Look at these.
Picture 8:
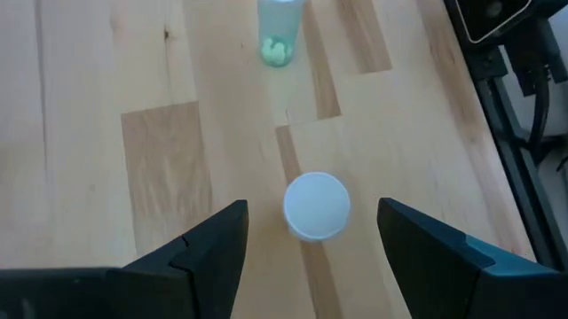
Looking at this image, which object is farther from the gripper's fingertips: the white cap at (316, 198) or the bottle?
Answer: The bottle.
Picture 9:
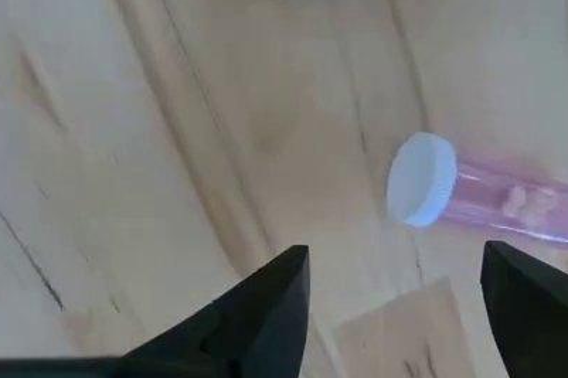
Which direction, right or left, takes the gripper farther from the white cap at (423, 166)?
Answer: Left.
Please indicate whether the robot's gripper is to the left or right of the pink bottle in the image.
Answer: Left.
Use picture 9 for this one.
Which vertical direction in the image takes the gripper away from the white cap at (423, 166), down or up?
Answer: Down.
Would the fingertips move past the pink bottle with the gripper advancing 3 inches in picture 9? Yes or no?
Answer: Yes.
